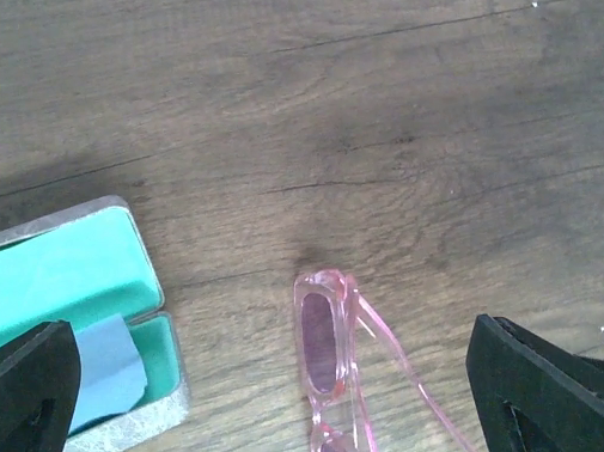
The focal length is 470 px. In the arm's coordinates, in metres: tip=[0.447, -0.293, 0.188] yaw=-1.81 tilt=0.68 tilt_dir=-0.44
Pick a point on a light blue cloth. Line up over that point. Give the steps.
Light blue cloth: at (114, 380)
Where the gripper would land: (225, 309)
Error right in the picture: about -0.048 m
Error up in the picture: about -0.024 m
Picture right, in the arm's axes = (cos(yaw), sin(yaw)) = (cos(-1.81), sin(-1.81)) = (-0.237, -0.972)
Picture up, in the arm's axes = (-sin(yaw), cos(yaw)) = (0.972, -0.237)
Move = error right * picture right + error up * picture up = -0.048 * (-0.237, -0.972) + (-0.024) * (0.972, -0.237) = (-0.012, 0.052) m
New position = tip + move = (0.447, -0.293) + (-0.012, 0.052) = (0.435, -0.241) m
Distance to move = sqrt((-0.012)^2 + 0.052^2) = 0.053 m
Already lined up (within 0.02 m)? 0.053 >= 0.02, so no
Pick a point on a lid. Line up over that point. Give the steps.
Lid: at (77, 267)
Where the gripper would land: (225, 309)
Error right in the picture: about -0.074 m
Error up in the picture: about 0.022 m
Picture right, in the arm's axes = (cos(yaw), sin(yaw)) = (cos(-1.81), sin(-1.81)) = (-0.237, -0.972)
Picture up, in the arm's axes = (-sin(yaw), cos(yaw)) = (0.972, -0.237)
Move = error right * picture right + error up * picture up = -0.074 * (-0.237, -0.972) + 0.022 * (0.972, -0.237) = (0.039, 0.067) m
New position = tip + move = (0.447, -0.293) + (0.039, 0.067) = (0.486, -0.226) m
Distance to move = sqrt(0.039^2 + 0.067^2) = 0.078 m
Already lined up (within 0.02 m)? 0.078 >= 0.02, so no
